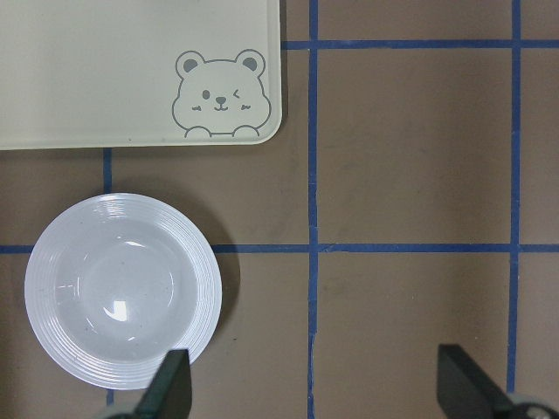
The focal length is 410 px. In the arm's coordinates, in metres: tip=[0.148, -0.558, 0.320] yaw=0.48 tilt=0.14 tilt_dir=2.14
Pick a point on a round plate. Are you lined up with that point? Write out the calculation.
Round plate: pixel (123, 281)
Where the gripper would land: (296, 266)
Error right in the image ~ -0.206 m
Error up in the image ~ -0.012 m
Image right, in the arm's axes = (cos(yaw), sin(yaw)) = (cos(0.48), sin(0.48)) = (0.887, 0.462)
Image up, in the arm's axes = (-sin(yaw), cos(yaw)) = (-0.462, 0.887)
Move = error right * image right + error up * image up = -0.206 * (0.887, 0.462) + (-0.012) * (-0.462, 0.887) = (-0.177, -0.106) m
New position = tip + move = (0.148, -0.558) + (-0.177, -0.106) = (-0.029, -0.664) m
Distance to move = sqrt((-0.177)**2 + (-0.106)**2) = 0.206 m
Lined up (within 0.02 m)? 0.206 >= 0.02, so no
